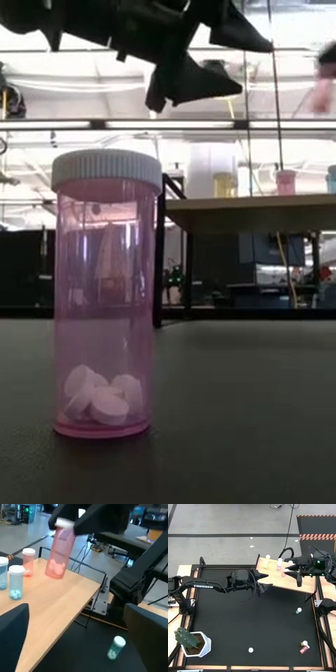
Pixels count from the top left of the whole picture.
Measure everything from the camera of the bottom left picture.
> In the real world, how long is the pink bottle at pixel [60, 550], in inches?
2.7 in
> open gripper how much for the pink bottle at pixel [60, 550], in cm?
2.3 cm
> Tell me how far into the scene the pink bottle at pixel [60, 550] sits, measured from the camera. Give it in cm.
18.0 cm
